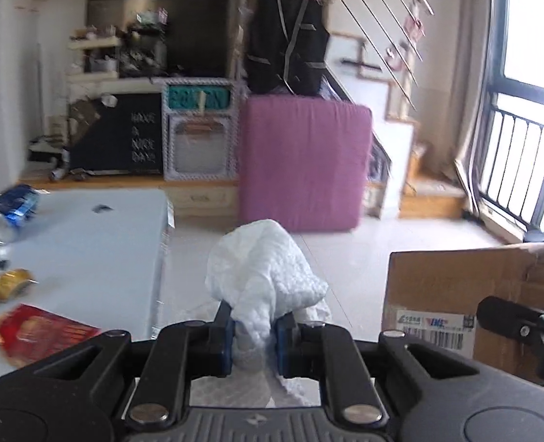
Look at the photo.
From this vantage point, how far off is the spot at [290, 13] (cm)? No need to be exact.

That's 170 cm.

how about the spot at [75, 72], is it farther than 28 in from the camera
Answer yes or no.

yes

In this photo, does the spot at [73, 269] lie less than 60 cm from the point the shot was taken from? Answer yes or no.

yes

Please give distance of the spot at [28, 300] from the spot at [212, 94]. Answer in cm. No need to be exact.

It comes to 175 cm.

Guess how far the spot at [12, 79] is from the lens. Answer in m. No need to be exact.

1.66 m from the camera.

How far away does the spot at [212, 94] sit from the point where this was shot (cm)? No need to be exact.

The camera is 187 cm from the spot at [212, 94].

